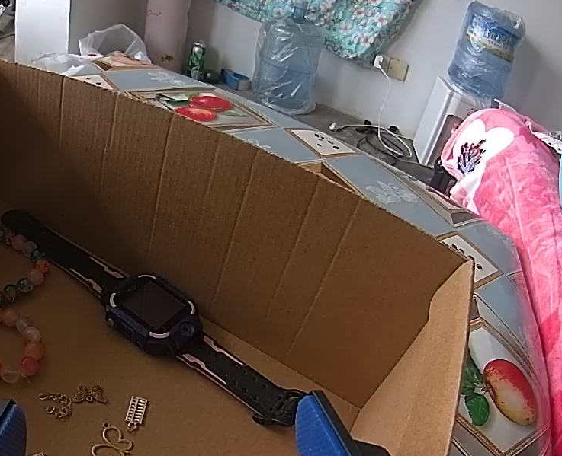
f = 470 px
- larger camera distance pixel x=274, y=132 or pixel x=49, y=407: Pixel x=274, y=132.
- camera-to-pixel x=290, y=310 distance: 25.7 cm.
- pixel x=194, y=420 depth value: 22.7 cm.
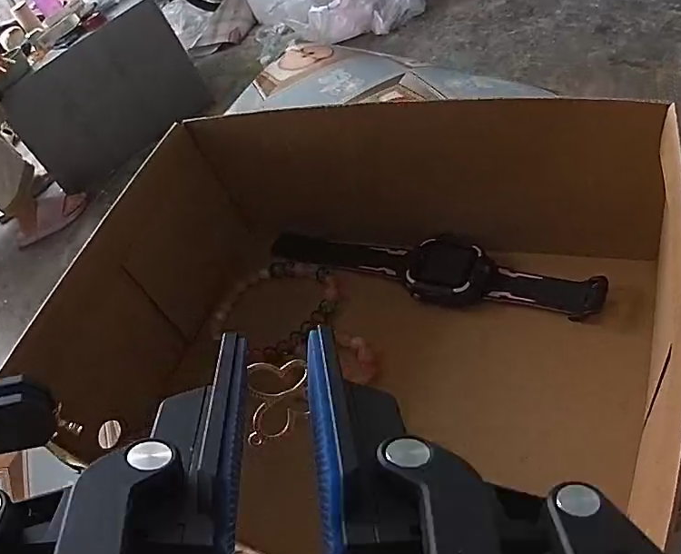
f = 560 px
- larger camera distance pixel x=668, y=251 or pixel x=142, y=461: Pixel x=668, y=251.
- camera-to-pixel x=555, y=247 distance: 31.3 cm.
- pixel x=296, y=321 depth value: 35.6 cm.
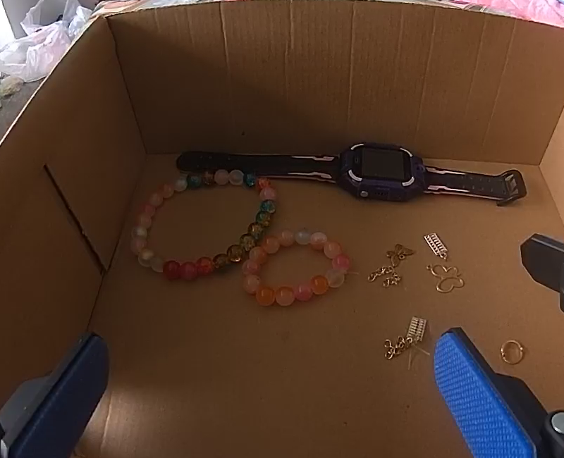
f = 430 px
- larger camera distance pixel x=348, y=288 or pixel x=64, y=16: Pixel x=64, y=16.
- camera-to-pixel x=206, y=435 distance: 19.3 cm.
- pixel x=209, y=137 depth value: 30.6 cm.
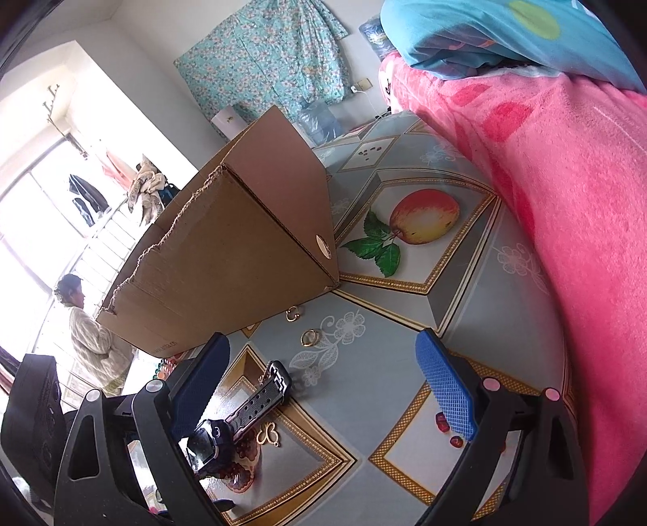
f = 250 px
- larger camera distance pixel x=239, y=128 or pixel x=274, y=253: Pixel x=239, y=128.
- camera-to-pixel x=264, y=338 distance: 19.2 cm.
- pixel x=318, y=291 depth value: 17.7 cm.
